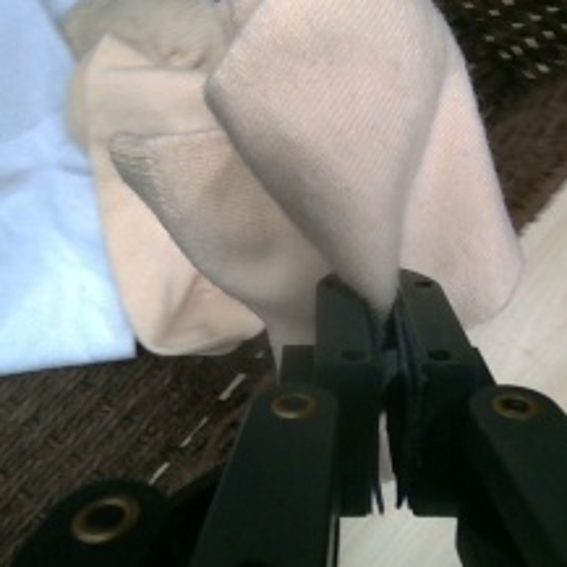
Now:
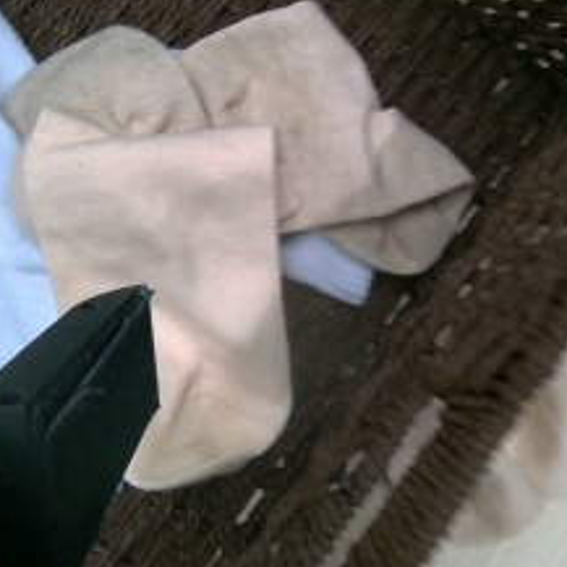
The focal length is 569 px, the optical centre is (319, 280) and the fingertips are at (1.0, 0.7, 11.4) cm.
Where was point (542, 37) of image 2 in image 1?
[507, 34]
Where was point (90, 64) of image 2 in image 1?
[141, 1]
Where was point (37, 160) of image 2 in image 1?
[97, 77]
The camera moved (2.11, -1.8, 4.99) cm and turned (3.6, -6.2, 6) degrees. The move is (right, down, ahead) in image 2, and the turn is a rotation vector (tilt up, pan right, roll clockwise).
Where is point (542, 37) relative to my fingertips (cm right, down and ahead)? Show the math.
Same point in image 1: (507, 34)
Lens distortion: small
With the camera's turn undone = (507, 34) rotated by (-3.6, 6.2, -6) degrees = (546, 45)
Shift in y = 45 - 37 = 8 px, too small to triangulate
Depth ≈ 22.7 cm
Right of the camera = (x - centre x) * depth / focal length = (542 - 319) * 22.7 / 569 = 8.9 cm
Down from the camera = (y - centre y) * depth / focal length = (37 - 280) * 22.7 / 569 = -9.7 cm
Offset = (right, down, depth) - fingertips = (8.9, -9.7, 22.7) - (1.0, 0.7, 11.4) = (7.9, -10.4, 11.3) cm
Between the fingers? no
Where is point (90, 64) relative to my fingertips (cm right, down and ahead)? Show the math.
Same point in image 1: (141, 1)
Lens distortion: small
With the camera's turn undone = (141, 1) rotated by (-3.6, 6.2, -6) degrees = (186, 67)
Shift in x = 186 - 90 = 96 px
Pixels from centre = 186 - 319 = -133 px
Depth = (focal length * move right - pixels from centre * move ahead) / shift = (569 * 2.11 - (-133) * 4.99) / 96 = (1200.59 - (-663.67)) / 96 = 1864.26 / 96 = 19.4 cm
Right of the camera = (x - centre x) * depth / focal length = (90 - 319) * 19.4 / 569 = -7.8 cm
Down from the camera = (y - centre y) * depth / focal length = (64 - 280) * 19.4 / 569 = -7.4 cm
Offset = (right, down, depth) - fingertips = (-7.8, -7.4, 19.4) - (1.0, 0.7, 11.4) = (-8.8, -8.1, 8.0) cm
Between the fingers? no
